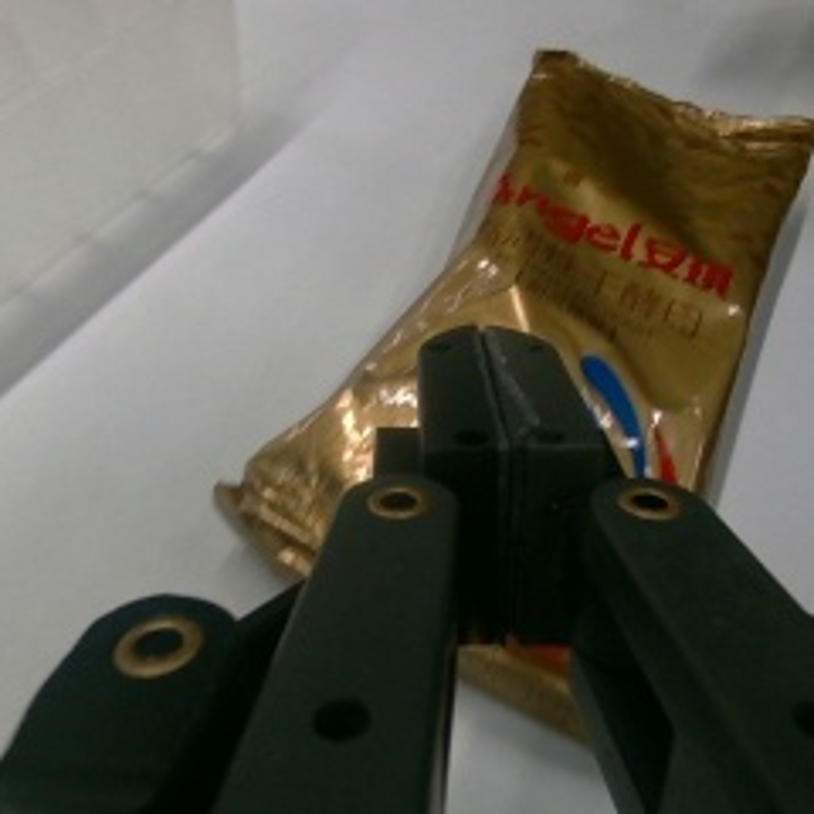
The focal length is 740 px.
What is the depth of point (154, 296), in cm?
20.7
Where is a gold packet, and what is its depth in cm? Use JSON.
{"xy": [639, 188], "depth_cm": 18.3}
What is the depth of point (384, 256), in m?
0.22
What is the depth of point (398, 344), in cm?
15.7
